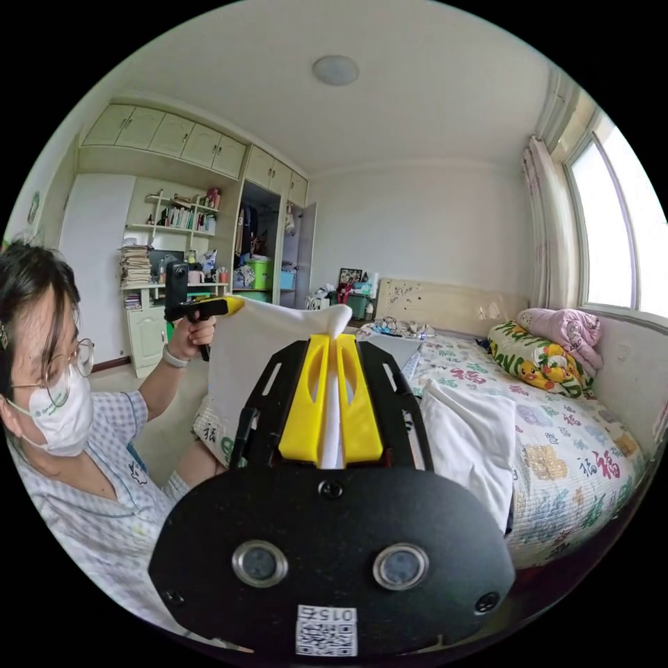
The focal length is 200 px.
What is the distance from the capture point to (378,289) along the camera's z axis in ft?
9.612

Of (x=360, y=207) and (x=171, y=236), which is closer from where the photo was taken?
(x=171, y=236)

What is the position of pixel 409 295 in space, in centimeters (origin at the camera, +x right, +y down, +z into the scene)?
(110.9, -64.5, 275.5)

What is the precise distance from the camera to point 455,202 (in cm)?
218.6

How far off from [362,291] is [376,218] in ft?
4.220

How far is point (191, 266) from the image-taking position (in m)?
2.116

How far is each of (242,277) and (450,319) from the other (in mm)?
3090

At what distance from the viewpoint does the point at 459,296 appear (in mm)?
2456

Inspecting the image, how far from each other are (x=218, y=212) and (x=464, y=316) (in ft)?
12.879

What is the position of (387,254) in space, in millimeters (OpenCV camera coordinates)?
(814, -1315, 2833)

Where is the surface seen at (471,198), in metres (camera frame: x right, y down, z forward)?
(2.045, -2.097, 2.057)

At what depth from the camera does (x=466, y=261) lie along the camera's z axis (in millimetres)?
2337

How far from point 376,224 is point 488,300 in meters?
2.064

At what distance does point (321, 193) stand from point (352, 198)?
2.138ft

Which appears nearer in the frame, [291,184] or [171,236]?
[171,236]

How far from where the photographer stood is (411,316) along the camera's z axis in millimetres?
2763

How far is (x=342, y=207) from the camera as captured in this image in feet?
9.732

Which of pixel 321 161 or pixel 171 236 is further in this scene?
pixel 321 161

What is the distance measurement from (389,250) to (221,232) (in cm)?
254.1

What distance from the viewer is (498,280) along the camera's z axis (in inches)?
85.20

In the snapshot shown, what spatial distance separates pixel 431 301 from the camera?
263.5cm
